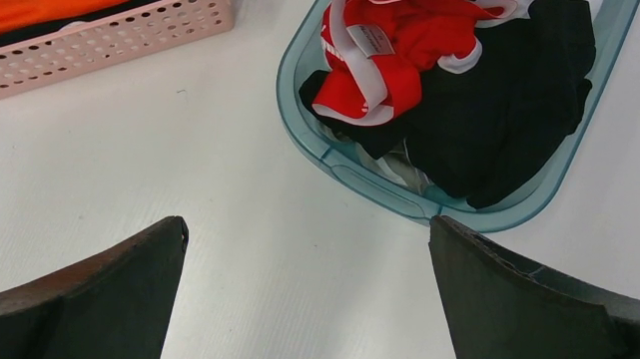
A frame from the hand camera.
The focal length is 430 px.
> Moving the pink basket seen at [17, 68] away from the photo's centre by pulling: which side is the puller on, left or right?
Left.
> Swinging the camera left or right: which one points it more at the pink basket seen at [17, 68]?
Left.
